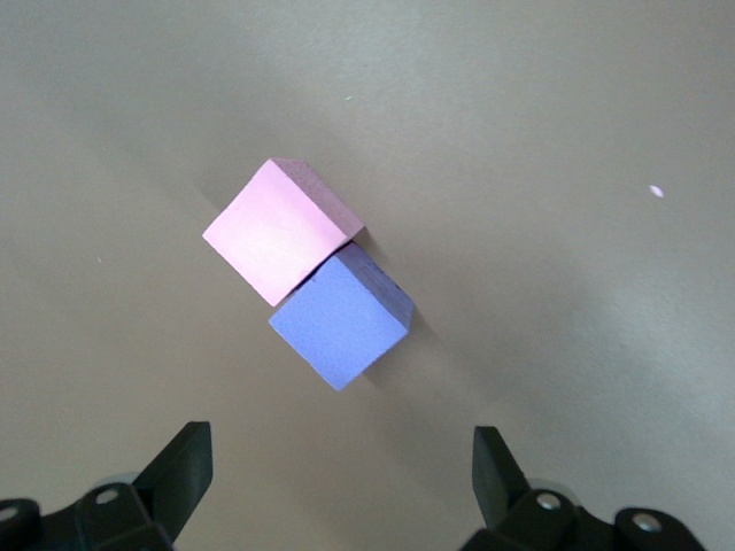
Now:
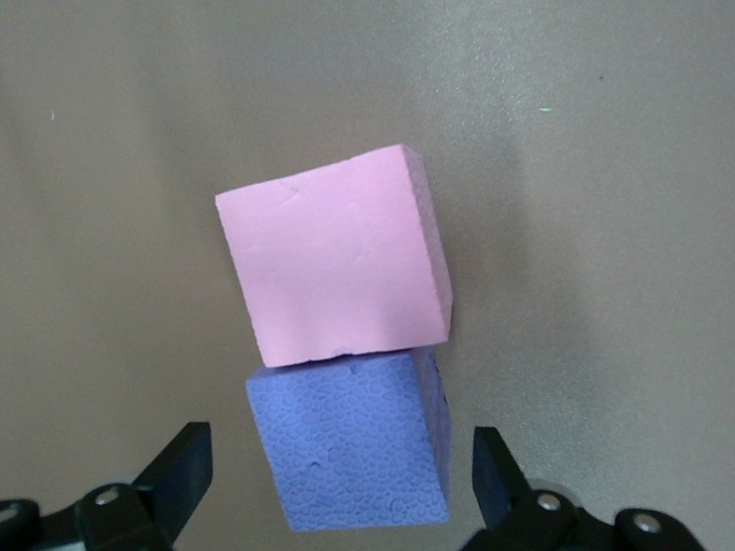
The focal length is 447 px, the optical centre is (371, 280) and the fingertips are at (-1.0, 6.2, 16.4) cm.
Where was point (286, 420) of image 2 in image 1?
[298, 328]
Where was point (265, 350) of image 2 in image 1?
[268, 298]
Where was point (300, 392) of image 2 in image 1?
[296, 307]
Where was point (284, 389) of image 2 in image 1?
[287, 312]
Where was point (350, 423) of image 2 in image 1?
[328, 307]
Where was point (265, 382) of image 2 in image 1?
[277, 314]
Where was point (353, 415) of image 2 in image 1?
[327, 303]
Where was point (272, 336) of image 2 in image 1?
[268, 288]
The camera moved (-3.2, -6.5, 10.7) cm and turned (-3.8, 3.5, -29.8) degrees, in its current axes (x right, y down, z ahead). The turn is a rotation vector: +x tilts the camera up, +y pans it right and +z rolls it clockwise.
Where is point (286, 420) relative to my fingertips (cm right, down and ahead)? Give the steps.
In image 1: (298, 328)
Lens distortion: small
With the camera's turn undone = (298, 328) rotated by (3.8, -3.5, 29.8) degrees = (264, 250)
Parallax in y = 250 - 420 = -170 px
Pixels from centre = 250 - 280 = -30 px
Depth = (focal length * move down - pixels from centre * move ahead) / parallax = (447 * (-6.5) - (-30) * 10.7) / (-170) = (-2905.5 - (-321)) / (-170) = -2584.5 / (-170) = 15.2 cm
Right of the camera = (x - centre x) * depth / focal length = (286 - 371) * 15.2 / 447 = -2.9 cm
Down from the camera = (y - centre y) * depth / focal length = (420 - 280) * 15.2 / 447 = 4.8 cm
Offset = (right, down, depth) - fingertips = (-2.9, 4.8, 15.2) - (-1.0, 6.2, 16.4) = (-1.9, -1.4, -1.2) cm
Between the fingers? maybe
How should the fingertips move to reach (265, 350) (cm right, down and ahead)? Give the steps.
In image 1: (268, 298)
Lens distortion: small
With the camera's turn undone = (268, 298) rotated by (3.8, -3.5, 29.8) degrees = (252, 208)
Parallax in y = 208 - 350 = -142 px
Pixels from centre = 208 - 280 = -72 px
Depth = (focal length * move down - pixels from centre * move ahead) / parallax = (447 * (-6.5) - (-72) * 10.7) / (-142) = (-2905.5 - (-770.4)) / (-142) = -2135.1 / (-142) = 15.0 cm
Right of the camera = (x - centre x) * depth / focal length = (265 - 371) * 15.0 / 447 = -3.6 cm
Down from the camera = (y - centre y) * depth / focal length = (350 - 280) * 15.0 / 447 = 2.3 cm
Offset = (right, down, depth) - fingertips = (-3.6, 2.3, 15.0) - (-1.0, 6.2, 16.4) = (-2.6, -3.9, -1.4) cm
Between the fingers? no
